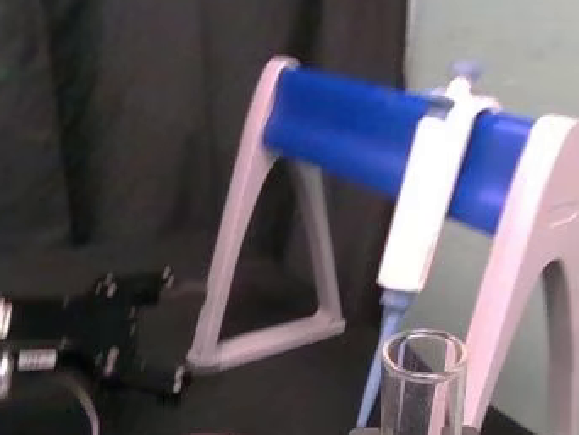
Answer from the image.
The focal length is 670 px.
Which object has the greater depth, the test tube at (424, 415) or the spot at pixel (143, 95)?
spot at pixel (143, 95)

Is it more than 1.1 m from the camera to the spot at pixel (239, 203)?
no

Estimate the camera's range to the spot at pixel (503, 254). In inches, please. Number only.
14.2

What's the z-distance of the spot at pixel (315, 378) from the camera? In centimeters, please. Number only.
61.8

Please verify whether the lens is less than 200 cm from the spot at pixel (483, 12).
yes

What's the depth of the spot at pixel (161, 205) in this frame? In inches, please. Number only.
37.2

